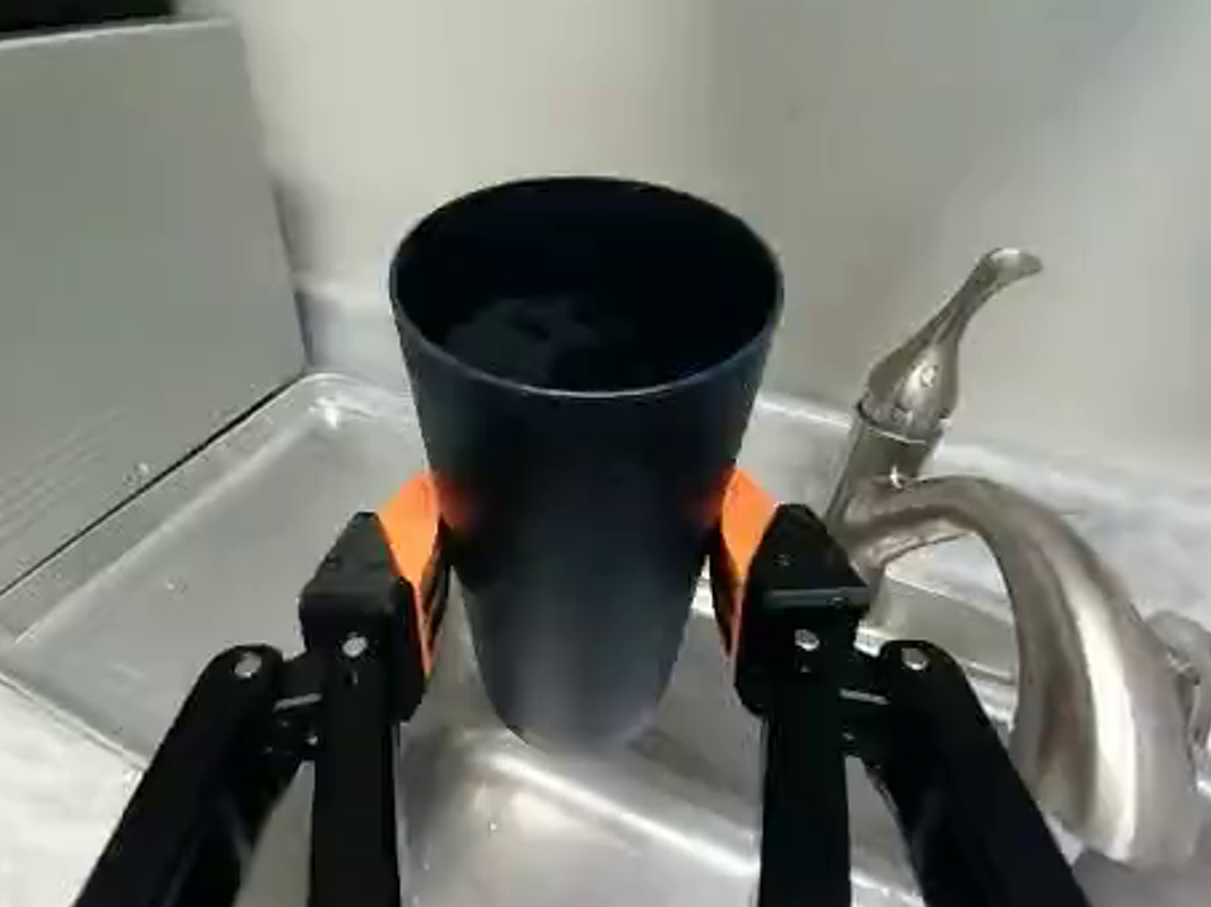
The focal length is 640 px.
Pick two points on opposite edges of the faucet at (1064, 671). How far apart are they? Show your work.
Actual span ≈ 23.6 cm
Edge pixels: (908, 341), (1155, 862)
Apparent span = √((1155 - 908)² + (862 - 341)²) = 577 px
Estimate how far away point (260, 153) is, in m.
0.48
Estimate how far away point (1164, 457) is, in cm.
43.1
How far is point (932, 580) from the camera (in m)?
0.47
